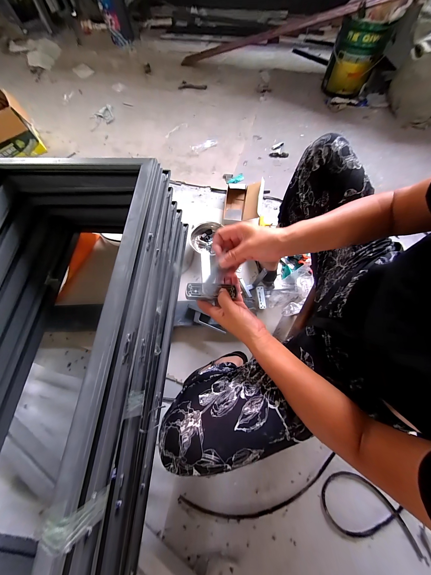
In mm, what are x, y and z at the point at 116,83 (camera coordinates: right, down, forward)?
(-765, -1580, 1552)

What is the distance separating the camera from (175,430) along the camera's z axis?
28.9 cm

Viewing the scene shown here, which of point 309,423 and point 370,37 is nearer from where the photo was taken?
point 309,423

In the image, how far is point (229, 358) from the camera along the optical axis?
0.69 m

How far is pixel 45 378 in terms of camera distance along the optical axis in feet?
2.59

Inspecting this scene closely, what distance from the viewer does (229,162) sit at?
1.21 m

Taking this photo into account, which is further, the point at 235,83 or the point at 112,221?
the point at 235,83

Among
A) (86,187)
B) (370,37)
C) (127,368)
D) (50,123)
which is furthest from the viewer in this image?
(50,123)

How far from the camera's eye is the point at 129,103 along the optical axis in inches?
56.86

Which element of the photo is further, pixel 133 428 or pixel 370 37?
pixel 370 37

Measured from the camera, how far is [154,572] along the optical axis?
0.54 metres

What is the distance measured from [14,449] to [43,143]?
66.22 inches

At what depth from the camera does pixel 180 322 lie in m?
0.79

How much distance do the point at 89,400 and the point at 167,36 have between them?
115.53 inches

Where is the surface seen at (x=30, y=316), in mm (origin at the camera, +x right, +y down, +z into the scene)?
(-700, 110, 756)

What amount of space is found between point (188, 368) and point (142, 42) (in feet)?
8.91

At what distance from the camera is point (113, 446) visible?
0.40 meters

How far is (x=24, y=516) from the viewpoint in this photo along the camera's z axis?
609 millimetres

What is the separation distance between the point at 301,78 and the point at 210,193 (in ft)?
4.19

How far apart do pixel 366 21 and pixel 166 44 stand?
1679mm

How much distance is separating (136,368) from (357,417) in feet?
1.49

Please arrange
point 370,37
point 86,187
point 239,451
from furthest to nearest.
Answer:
point 370,37
point 86,187
point 239,451

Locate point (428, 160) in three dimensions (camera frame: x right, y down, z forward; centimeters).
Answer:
(117.5, -69.9, 110.3)
